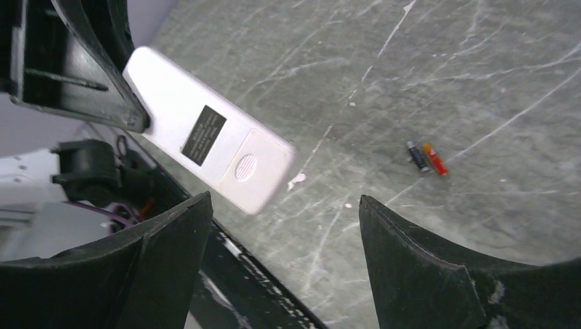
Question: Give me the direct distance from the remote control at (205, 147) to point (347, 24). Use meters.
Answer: 0.365

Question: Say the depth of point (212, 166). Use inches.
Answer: 7.5

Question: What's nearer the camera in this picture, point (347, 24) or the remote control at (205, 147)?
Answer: remote control at (205, 147)

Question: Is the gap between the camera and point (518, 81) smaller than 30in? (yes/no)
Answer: Yes

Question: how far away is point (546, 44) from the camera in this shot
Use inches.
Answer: 13.3

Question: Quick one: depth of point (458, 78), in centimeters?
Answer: 36.7

